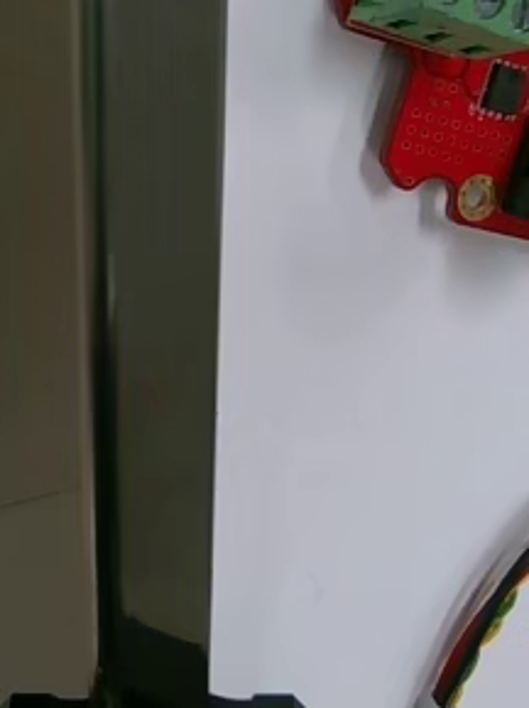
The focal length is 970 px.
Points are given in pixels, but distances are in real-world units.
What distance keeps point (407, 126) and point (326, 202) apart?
0.014m

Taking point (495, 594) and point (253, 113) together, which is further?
point (495, 594)

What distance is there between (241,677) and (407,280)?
6.7 centimetres

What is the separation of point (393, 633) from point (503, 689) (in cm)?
3.8

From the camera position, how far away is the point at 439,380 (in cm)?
15.3

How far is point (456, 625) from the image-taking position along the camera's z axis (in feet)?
0.591

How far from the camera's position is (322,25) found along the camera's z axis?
117mm

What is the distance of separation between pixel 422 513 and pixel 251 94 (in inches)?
3.10

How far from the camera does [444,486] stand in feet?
0.536

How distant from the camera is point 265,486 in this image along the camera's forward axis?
0.142 m

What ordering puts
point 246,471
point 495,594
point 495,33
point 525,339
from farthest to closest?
point 495,594, point 525,339, point 246,471, point 495,33

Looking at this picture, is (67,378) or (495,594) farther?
(495,594)

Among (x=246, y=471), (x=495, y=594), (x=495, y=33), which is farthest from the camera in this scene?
(x=495, y=594)

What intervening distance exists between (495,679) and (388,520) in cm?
5.4

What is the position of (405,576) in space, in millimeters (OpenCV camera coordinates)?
(23, 36, 167)

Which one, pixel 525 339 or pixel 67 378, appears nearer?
pixel 67 378

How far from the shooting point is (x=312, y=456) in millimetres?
145

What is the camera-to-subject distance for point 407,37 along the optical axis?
4.55 inches

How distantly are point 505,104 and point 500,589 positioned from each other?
0.297 feet

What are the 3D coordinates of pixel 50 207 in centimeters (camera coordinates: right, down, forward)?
(-2.4, -1.7, 10.7)

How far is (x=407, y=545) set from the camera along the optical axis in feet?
0.539

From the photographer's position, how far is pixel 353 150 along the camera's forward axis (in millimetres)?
127

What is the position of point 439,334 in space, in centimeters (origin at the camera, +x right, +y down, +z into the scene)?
(2.6, -0.3, 14.9)
